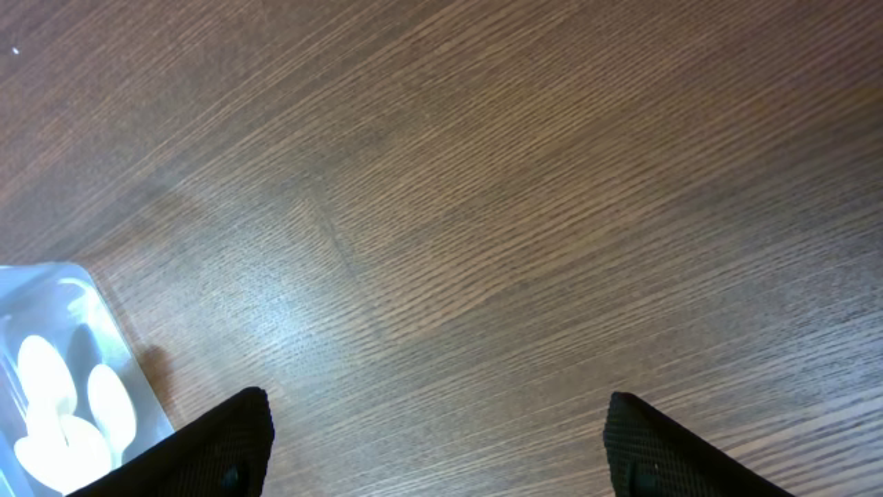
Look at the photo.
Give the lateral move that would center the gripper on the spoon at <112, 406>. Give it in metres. 0.203 to the left
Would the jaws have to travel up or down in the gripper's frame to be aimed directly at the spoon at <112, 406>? down
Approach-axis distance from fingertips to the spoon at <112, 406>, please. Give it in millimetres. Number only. 137
